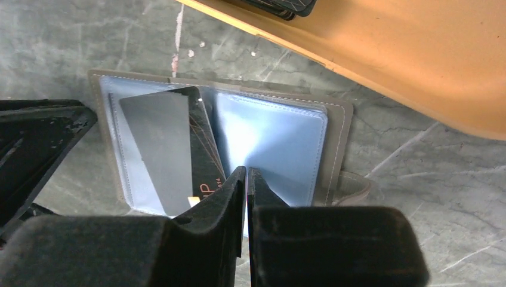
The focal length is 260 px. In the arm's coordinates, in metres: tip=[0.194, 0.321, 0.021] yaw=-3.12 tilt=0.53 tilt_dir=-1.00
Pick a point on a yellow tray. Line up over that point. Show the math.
Yellow tray: at (419, 48)
Where the gripper would land: (255, 163)
Error right in the image ≈ 0.076 m
Error up in the image ≈ 0.069 m
Image right, in the arm's axes = (cos(yaw), sin(yaw)) = (cos(-3.12), sin(-3.12)) = (-1.000, -0.022)
Image up, in the arm's axes = (-sin(yaw), cos(yaw)) = (0.022, -1.000)
Move = error right * image right + error up * image up = 0.076 * (-1.000, -0.022) + 0.069 * (0.022, -1.000) = (-0.074, -0.071) m
New position = tip + move = (0.194, 0.321) + (-0.074, -0.071) = (0.120, 0.250) m
Distance to move = sqrt((-0.074)^2 + (-0.071)^2) = 0.103 m
Lined up before the move (within 0.02 m)? 0.103 >= 0.02, so no
